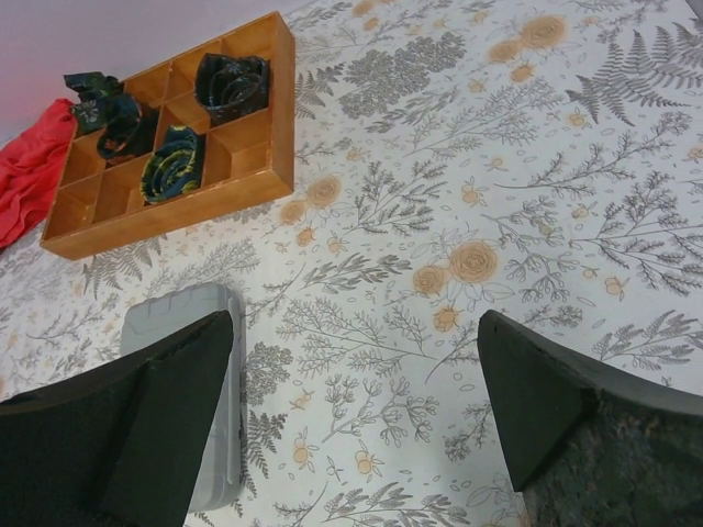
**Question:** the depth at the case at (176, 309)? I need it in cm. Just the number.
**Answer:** 41.1

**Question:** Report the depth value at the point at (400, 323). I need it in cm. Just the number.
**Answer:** 37.4

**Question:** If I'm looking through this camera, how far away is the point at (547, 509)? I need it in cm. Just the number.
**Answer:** 9.6

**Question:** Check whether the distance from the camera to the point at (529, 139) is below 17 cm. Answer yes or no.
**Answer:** No

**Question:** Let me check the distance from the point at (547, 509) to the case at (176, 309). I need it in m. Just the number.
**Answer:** 0.382

